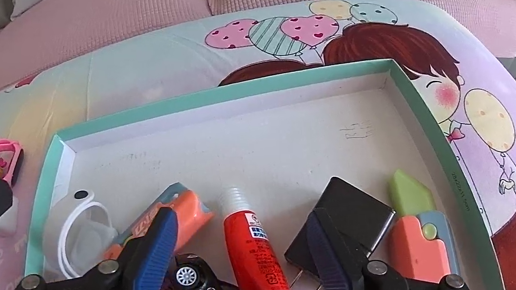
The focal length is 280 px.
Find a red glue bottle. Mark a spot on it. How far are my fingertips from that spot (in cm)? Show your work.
Where the fingertips would meet: at (242, 217), depth ~ 12.9 cm
Red glue bottle: at (258, 255), depth ~ 12.9 cm
Ahead = object depth - fingertip depth = 12.9 - 12.9 = 0.0 cm
Right of the fingertips ~ 0.8 cm
Down from the fingertips ~ 2.0 cm
Total distance = sqrt(ahead**2 + right**2 + down**2) = sqrt(0.0**2 + 0.8**2 + 2.0**2) = 2.2 cm
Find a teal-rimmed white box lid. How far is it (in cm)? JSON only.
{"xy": [235, 92], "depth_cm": 20.3}
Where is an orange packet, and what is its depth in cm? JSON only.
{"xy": [185, 214], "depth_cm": 14.6}
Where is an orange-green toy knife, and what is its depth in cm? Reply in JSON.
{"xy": [417, 228], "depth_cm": 12.7}
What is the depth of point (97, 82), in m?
0.28
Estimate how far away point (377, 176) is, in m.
0.17
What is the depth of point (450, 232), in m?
0.12
